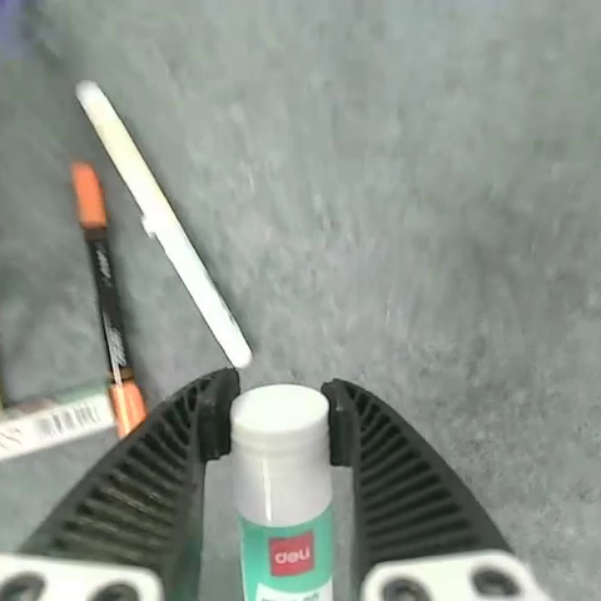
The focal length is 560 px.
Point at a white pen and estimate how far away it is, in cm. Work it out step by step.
Location: (162, 226)
Opposite edges: (81, 83), (242, 367)
Span in pixels = sqrt((242 - 81)^2 + (367 - 83)^2) = 326 px
Physical span ≈ 15.5 cm
Depth = focal length * physical span / span in pixels = 560 * 15.5 / 326 = 26.6 cm
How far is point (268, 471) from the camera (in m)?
0.115
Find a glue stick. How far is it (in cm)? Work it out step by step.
Location: (282, 490)
Opposite edges: (233, 495), (332, 491)
Span in pixels = sqrt((332 - 233)^2 + (495 - 491)^2) = 99 px
Physical span ≈ 2.1 cm
Depth = focal length * physical span / span in pixels = 560 * 2.1 / 99 = 11.9 cm
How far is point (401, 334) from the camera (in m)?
0.294
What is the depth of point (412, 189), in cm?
29.1
